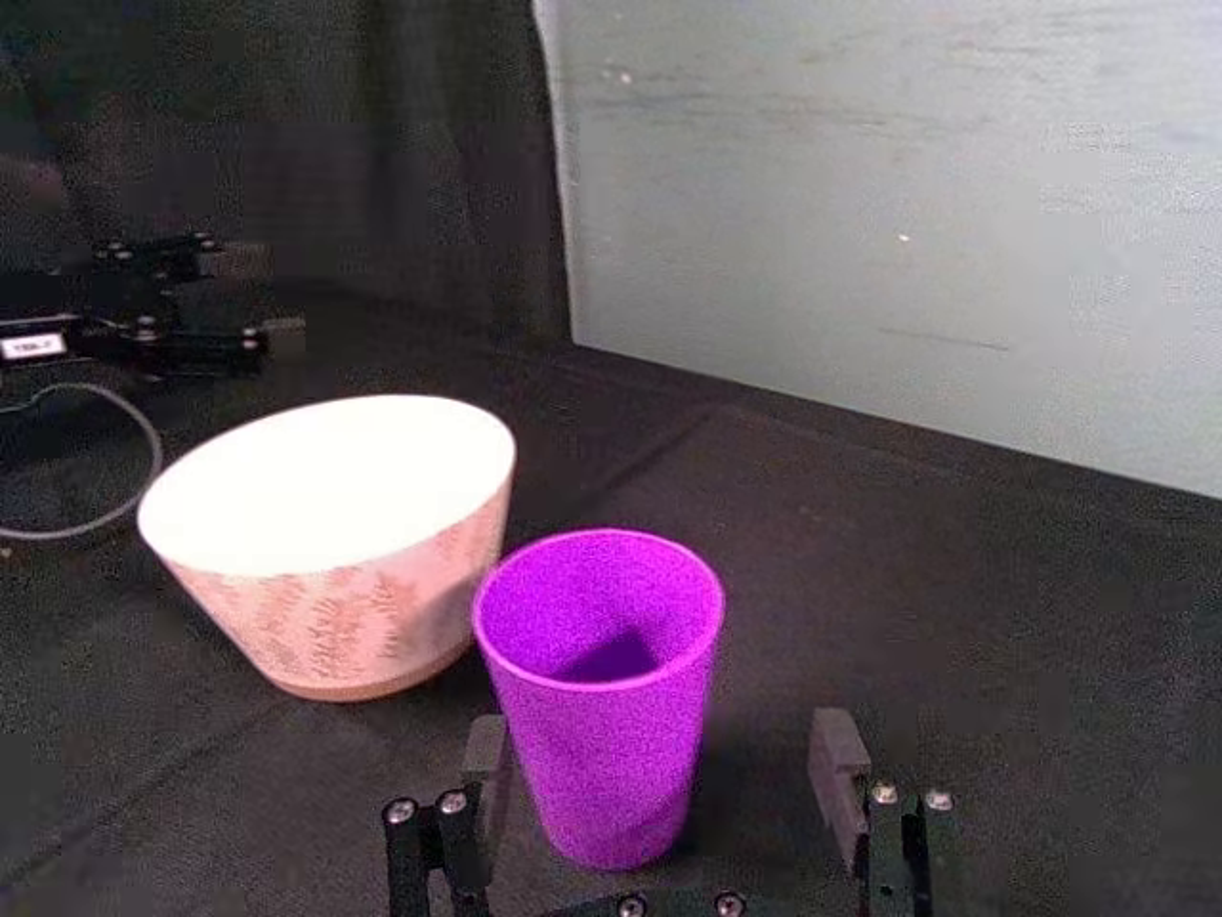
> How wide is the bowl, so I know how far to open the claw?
I'd say 10.8 centimeters.
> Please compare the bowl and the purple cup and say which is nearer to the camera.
The purple cup is nearer.
